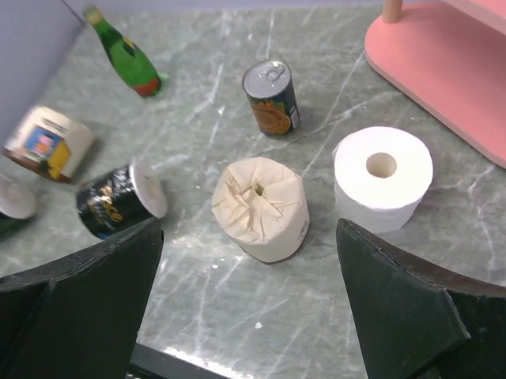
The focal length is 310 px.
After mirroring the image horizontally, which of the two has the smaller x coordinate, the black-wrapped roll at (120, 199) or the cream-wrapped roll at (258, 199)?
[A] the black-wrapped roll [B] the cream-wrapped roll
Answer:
[B]
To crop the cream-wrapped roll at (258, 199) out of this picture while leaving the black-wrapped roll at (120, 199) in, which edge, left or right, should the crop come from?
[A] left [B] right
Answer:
[B]
